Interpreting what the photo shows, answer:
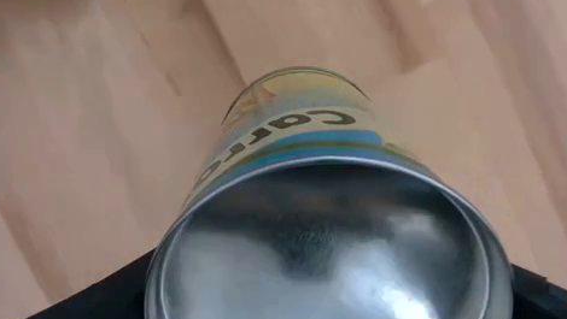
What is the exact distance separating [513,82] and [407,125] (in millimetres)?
55

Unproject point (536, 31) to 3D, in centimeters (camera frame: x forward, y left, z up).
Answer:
(19.4, -12.1, 6.1)

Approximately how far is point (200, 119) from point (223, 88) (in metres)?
0.02

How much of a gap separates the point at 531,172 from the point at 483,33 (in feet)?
0.24

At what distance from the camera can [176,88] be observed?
19.1cm

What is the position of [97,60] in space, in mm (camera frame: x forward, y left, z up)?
(190, 90, 47)

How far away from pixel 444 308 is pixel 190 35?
0.538 ft

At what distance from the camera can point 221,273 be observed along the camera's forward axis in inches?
2.97

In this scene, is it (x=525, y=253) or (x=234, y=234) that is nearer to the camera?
(x=234, y=234)

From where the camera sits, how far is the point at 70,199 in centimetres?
19.0

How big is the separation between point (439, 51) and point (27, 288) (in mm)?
235

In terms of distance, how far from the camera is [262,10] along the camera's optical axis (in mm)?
191

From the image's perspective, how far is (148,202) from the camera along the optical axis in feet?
0.63

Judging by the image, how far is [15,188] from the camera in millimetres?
190

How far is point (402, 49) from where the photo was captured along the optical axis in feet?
0.63

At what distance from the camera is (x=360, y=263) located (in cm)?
7.6

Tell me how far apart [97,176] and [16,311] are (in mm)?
81

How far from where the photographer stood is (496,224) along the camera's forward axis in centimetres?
19.5

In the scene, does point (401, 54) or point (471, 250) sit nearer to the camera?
point (471, 250)

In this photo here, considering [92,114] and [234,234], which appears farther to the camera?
[92,114]

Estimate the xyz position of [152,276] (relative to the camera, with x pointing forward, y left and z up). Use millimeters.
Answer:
(71, 24, -22)
